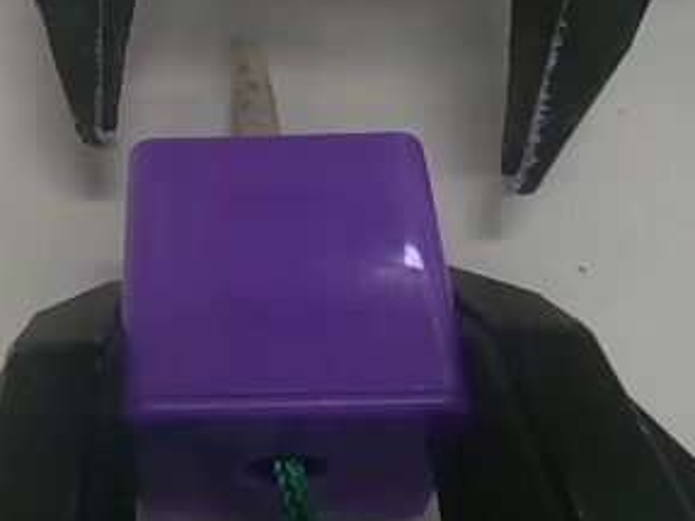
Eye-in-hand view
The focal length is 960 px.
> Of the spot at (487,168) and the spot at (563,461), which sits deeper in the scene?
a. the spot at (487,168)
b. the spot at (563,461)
a. the spot at (487,168)
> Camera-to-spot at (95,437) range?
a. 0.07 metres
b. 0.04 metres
a. 0.07 metres
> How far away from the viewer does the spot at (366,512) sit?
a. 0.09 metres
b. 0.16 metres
a. 0.09 metres
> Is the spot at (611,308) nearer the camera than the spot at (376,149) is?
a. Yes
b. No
b. No
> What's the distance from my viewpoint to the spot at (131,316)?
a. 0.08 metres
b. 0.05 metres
a. 0.08 metres
